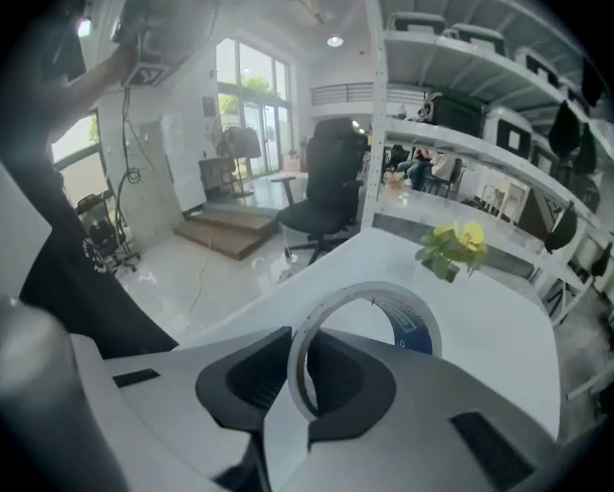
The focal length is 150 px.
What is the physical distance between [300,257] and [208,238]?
115.1cm

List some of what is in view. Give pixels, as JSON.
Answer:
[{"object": "white table", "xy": [487, 336]}]

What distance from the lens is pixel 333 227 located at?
93.8cm

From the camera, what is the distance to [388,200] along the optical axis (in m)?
0.72

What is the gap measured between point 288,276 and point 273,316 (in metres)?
1.04

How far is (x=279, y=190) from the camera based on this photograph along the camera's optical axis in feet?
8.47

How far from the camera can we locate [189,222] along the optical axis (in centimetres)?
208.5

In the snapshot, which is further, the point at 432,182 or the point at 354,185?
the point at 432,182

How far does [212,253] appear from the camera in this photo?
156.8cm

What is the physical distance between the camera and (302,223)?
3.263 ft

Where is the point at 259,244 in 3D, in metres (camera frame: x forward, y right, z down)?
(1.639, -0.522, -0.013)

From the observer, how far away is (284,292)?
274 millimetres

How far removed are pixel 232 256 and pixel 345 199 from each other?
1.19 meters

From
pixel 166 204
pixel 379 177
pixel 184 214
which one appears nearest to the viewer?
pixel 379 177

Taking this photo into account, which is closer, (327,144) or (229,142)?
(327,144)

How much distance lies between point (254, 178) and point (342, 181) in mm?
3559

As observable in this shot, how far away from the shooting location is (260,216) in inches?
71.62

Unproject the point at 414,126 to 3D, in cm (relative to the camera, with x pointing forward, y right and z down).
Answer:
(44.0, 42.2, -47.4)
